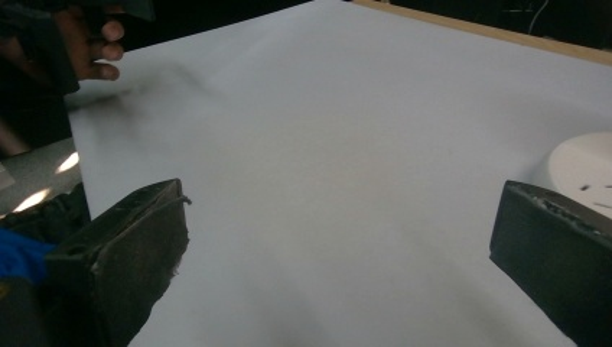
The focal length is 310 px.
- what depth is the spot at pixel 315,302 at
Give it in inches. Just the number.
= 6.7
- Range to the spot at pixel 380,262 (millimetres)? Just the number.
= 185
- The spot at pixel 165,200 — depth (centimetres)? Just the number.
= 7.3
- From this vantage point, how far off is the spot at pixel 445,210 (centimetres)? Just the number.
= 21.0
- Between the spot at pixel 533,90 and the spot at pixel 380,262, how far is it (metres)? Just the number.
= 0.263
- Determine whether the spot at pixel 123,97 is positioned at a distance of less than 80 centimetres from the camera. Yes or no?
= yes
